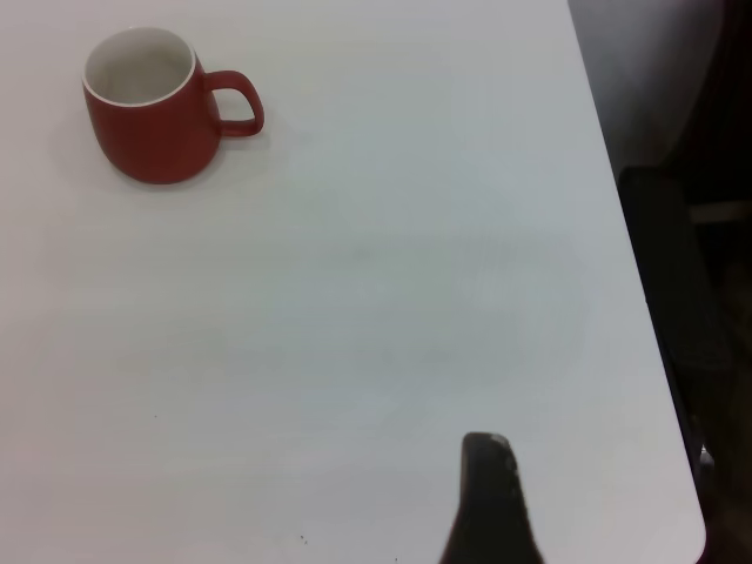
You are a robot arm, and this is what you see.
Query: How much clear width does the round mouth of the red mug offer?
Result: 79mm
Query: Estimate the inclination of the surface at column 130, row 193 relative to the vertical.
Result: 90°
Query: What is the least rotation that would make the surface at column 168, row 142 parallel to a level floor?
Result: 86°
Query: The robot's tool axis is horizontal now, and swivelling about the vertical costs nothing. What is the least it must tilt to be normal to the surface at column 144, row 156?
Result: 3°
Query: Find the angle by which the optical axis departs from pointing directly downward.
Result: 29°
